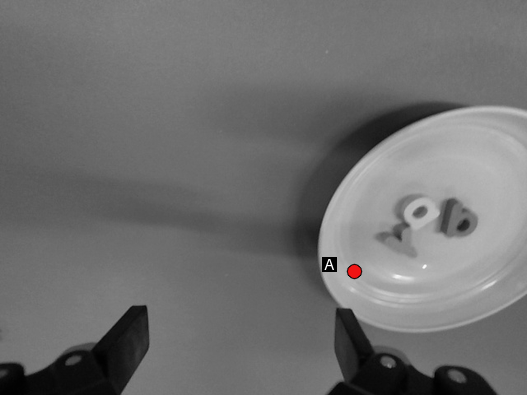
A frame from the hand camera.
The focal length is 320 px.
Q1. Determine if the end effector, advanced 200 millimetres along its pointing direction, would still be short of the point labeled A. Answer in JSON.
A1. {"result": false}

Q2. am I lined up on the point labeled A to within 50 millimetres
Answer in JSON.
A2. {"result": false}

